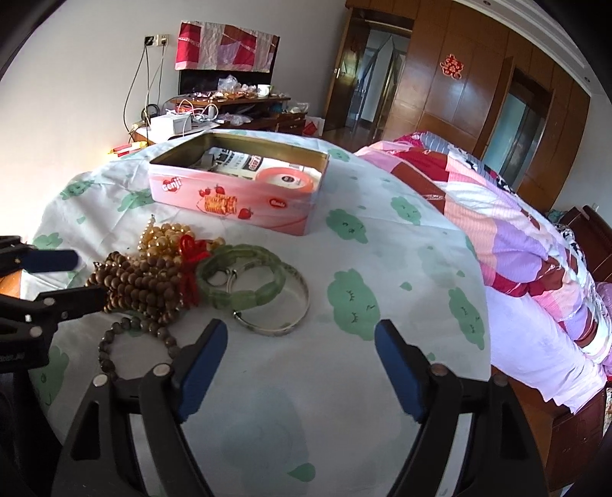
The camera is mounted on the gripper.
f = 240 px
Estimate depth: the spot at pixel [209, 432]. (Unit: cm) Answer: 9.5cm
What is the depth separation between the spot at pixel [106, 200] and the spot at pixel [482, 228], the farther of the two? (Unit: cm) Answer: 25.8cm
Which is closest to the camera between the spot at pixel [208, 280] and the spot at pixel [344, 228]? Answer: The spot at pixel [208, 280]
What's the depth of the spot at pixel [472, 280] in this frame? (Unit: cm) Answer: 22.1cm
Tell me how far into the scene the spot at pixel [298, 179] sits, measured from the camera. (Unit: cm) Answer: 32.1cm
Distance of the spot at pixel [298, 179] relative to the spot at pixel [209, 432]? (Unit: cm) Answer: 31.1cm
